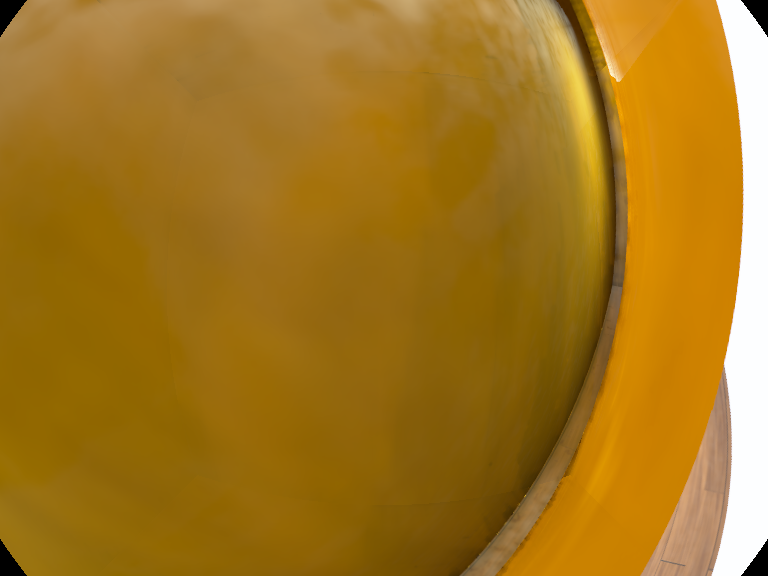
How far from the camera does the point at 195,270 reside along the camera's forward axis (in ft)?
0.23

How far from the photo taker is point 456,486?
23.0 cm

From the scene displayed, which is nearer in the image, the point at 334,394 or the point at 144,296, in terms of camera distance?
the point at 144,296

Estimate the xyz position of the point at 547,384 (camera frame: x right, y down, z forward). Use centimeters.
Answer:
(28.2, 16.6, 39.9)

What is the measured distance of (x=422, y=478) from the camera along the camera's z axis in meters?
0.18

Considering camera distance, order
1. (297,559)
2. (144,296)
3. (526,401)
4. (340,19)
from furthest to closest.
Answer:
1. (526,401)
2. (297,559)
3. (340,19)
4. (144,296)

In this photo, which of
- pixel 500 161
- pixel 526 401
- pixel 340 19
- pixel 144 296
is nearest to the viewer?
pixel 144 296

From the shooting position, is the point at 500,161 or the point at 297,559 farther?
the point at 500,161

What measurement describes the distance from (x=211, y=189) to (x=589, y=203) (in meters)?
0.68

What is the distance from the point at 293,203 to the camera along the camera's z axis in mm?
90

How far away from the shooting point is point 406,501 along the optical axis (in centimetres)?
17.2

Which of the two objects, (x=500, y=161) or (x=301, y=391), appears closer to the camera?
(x=301, y=391)

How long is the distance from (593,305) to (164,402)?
40.03 inches

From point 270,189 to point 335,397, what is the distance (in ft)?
0.29

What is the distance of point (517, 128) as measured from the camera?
0.20 metres

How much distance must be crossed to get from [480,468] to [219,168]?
0.36 m

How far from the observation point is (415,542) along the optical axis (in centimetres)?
20.8

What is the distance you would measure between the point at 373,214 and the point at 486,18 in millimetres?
240

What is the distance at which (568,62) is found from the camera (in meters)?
0.39

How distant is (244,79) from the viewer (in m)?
0.07

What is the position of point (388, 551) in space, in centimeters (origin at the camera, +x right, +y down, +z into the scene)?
(0.4, 24.9, 17.7)

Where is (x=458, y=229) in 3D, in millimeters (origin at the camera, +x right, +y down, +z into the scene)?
(43, -34, 153)

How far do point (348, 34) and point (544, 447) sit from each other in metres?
0.94
